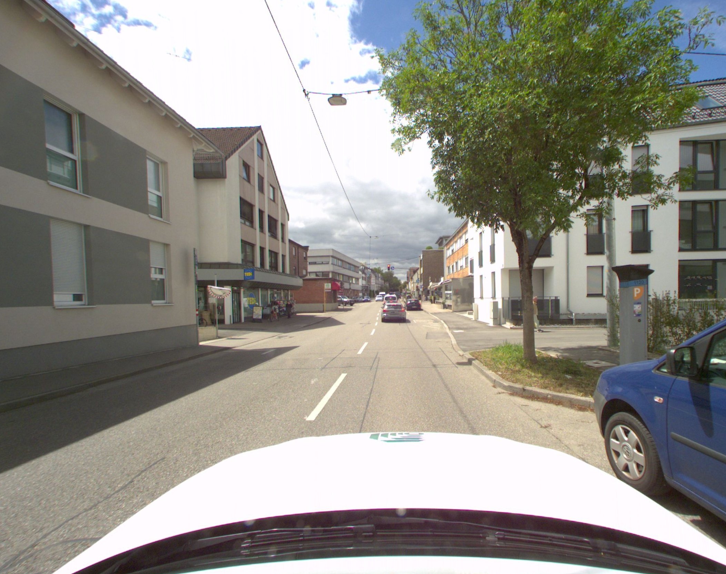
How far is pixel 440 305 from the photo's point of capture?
46.1 m

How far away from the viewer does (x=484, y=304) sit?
72.9 feet

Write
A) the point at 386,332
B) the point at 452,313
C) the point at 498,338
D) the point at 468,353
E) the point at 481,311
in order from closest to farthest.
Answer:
the point at 468,353, the point at 498,338, the point at 386,332, the point at 481,311, the point at 452,313

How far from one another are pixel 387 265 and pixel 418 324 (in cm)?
3276

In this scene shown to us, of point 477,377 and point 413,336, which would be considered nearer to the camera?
point 477,377

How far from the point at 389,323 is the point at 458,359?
50.5ft

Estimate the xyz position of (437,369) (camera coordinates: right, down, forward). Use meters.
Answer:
(1.72, 1.87, 7.48)

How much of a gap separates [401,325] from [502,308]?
6416 millimetres

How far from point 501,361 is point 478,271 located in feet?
55.7

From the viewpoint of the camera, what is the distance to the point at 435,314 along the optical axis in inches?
1289

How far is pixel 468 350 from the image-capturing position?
958 cm

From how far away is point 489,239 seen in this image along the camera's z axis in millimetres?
20697

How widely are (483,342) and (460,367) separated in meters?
4.77

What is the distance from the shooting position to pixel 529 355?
7048 millimetres

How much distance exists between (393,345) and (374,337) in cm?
281

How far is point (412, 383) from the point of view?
20.7 feet

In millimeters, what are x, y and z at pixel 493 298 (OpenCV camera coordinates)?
(8024, 713, 20017)

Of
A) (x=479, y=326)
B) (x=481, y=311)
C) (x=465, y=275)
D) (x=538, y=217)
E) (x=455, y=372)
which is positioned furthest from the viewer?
(x=465, y=275)

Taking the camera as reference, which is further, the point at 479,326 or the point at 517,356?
the point at 479,326

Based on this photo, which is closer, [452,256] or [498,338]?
[498,338]

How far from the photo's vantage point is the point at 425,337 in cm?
1474

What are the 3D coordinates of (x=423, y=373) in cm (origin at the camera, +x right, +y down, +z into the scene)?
(133, 188, 722)

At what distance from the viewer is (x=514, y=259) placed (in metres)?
17.7
